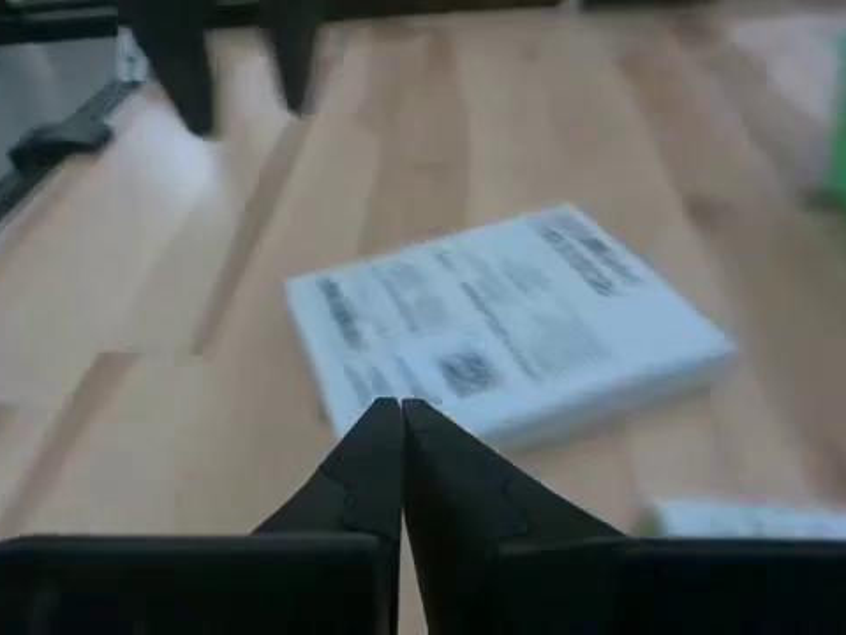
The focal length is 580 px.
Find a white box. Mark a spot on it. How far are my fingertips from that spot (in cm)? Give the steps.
Where the fingertips would meet: pixel (400, 418), depth ≈ 10.9 cm
White box: pixel (520, 344), depth ≈ 17.7 cm
Forward = object depth - fingertip depth = 17.7 - 10.9 = 6.8 cm
Right of the fingertips ≈ 4.4 cm
Down from the fingertips ≈ -1.1 cm
Straight-line distance = √(forward² + right² + down²) = √(6.8² + 4.4² + (-1.1)²) = 8.2 cm
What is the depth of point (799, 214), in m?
0.23
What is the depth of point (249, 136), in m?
0.34
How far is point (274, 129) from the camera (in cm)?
33.8
